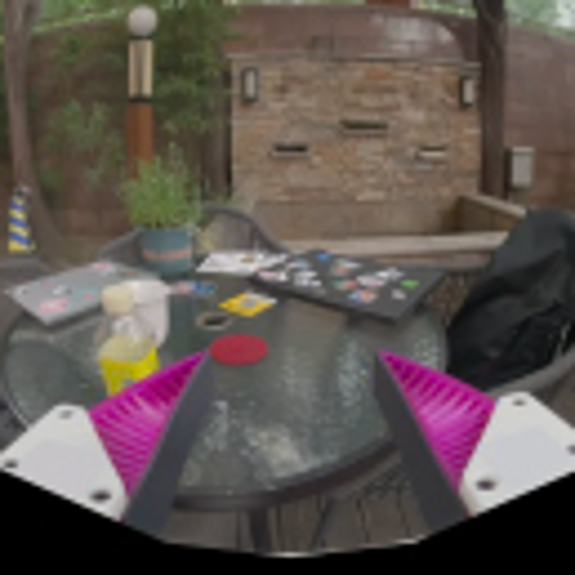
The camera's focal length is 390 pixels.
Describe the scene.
A round glass table stands outdoors with sticker-covered laptops, a potted plant, a bottle with yellow at its base and a flat red disc on it. A black item rests on a chair to the right, and a stone wall feature and greenery are behind. Two magenta and dark gripper fingers reach in from the bottom.
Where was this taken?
It was taken outdoors, in what looks like a patio or courtyard.
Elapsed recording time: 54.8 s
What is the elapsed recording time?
54.8 s
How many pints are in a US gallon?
8 pints
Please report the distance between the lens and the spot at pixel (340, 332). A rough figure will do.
2 feet.
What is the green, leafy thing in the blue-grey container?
It is a potted plant.
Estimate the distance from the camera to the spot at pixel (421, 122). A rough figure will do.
10 feet.
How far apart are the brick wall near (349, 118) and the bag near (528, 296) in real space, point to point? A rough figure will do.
10 feet.
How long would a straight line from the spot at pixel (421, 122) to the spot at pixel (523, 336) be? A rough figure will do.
10 feet.
